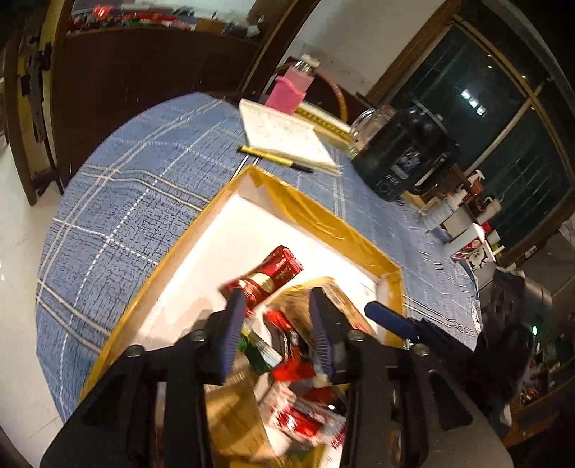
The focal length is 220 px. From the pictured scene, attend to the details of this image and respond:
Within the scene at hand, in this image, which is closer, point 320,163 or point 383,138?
point 320,163

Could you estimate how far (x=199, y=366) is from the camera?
0.212ft

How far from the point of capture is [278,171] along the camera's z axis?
12.43 inches

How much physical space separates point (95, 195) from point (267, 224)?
7.85 inches

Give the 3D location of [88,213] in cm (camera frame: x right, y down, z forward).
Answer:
(-19.0, -2.3, 16.3)

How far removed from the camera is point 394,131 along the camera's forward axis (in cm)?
40.1

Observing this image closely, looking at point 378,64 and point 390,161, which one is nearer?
point 390,161

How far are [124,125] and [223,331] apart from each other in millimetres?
379

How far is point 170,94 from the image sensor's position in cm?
98.0

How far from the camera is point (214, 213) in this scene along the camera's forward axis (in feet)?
0.656

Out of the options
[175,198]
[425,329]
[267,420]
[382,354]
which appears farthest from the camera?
[175,198]

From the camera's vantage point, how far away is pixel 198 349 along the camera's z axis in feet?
0.231

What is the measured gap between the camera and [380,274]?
269mm

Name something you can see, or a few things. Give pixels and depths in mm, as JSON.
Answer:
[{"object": "gold-edged box", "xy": [323, 216], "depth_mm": 244}, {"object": "blue plaid counter", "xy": [144, 194], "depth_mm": 189}, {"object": "red wafer bar", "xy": [273, 275], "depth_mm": 190}]

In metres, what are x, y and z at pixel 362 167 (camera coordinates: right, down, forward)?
(0.200, -0.159, 0.474)

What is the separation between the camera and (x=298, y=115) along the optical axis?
2.025 ft

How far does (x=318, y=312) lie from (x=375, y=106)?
170.7cm

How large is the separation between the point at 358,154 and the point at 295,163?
245 mm
